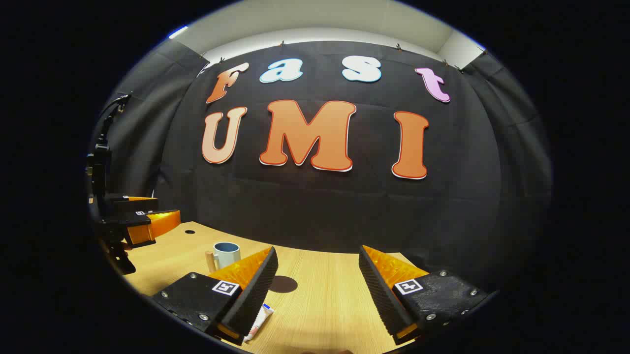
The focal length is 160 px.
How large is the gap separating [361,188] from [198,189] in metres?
0.81

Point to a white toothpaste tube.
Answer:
(258,322)

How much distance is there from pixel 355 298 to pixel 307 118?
673 mm

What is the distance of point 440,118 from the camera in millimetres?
460

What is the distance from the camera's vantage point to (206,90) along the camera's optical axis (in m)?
0.64

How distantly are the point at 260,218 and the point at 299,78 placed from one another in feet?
2.37

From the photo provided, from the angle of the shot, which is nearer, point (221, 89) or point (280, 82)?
point (280, 82)

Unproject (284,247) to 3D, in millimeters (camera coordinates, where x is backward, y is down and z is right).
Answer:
(-595, 310, -135)

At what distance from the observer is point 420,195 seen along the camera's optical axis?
1.667ft

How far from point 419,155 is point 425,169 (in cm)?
6.7

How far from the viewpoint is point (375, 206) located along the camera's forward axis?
0.55m

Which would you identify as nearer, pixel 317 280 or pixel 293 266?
pixel 317 280

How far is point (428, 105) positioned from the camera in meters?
0.47

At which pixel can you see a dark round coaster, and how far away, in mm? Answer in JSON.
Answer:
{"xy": [283, 284], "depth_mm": 330}

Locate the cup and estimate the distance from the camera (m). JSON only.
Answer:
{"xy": [226, 254], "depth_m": 0.308}

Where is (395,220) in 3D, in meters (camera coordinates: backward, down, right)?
(-0.539, 0.167, 0.302)

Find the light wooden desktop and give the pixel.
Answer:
[325,305]

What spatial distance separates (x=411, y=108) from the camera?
0.48 meters

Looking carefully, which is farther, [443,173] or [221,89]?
[221,89]

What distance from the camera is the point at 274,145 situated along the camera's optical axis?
22.93 inches

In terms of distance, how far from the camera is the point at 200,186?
66.6 centimetres
